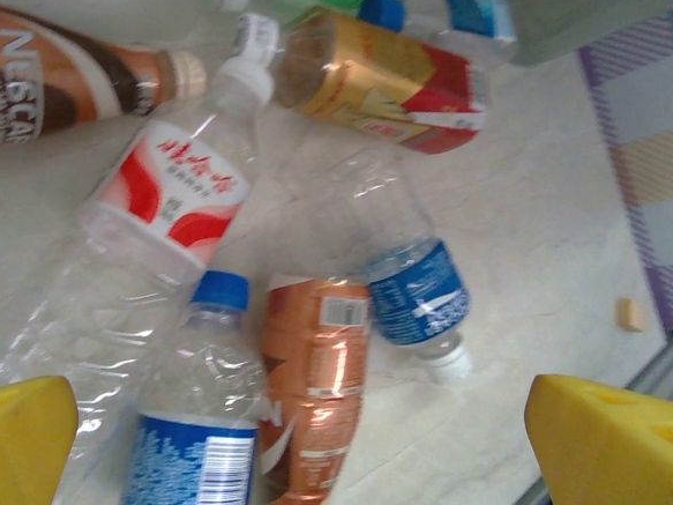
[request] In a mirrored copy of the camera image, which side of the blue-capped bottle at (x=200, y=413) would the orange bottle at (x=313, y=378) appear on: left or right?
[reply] left
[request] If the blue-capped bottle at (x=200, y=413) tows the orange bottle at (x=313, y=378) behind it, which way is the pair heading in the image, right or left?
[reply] left
